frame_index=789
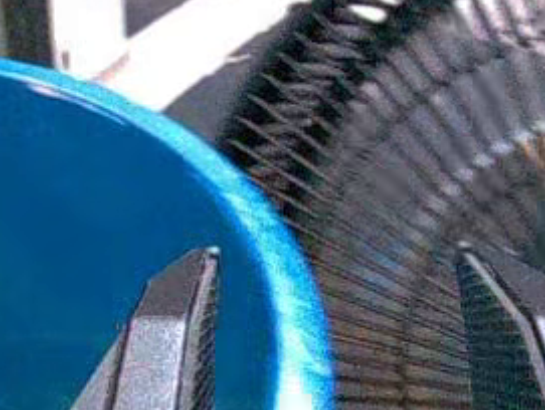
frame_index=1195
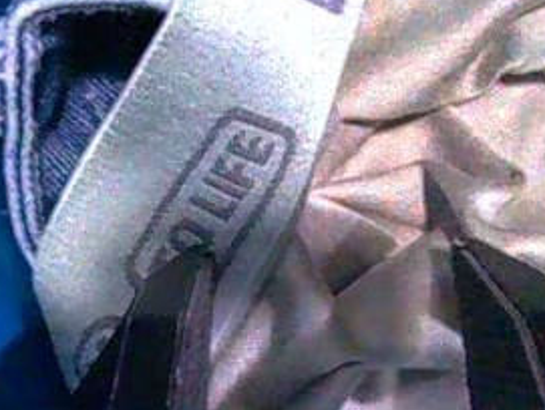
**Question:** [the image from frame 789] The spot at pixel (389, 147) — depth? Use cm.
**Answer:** approx. 29.1 cm

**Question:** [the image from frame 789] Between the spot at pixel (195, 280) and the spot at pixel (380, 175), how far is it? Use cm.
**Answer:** approx. 20.4 cm

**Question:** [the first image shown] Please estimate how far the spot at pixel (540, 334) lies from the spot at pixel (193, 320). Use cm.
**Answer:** approx. 3.6 cm

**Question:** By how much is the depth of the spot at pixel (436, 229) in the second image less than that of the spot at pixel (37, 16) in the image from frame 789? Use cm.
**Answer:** 101.5 cm

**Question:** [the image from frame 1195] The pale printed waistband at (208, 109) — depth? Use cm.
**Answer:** approx. 11.2 cm

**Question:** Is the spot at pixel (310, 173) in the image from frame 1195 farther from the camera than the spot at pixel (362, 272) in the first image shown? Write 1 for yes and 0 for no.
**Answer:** 0

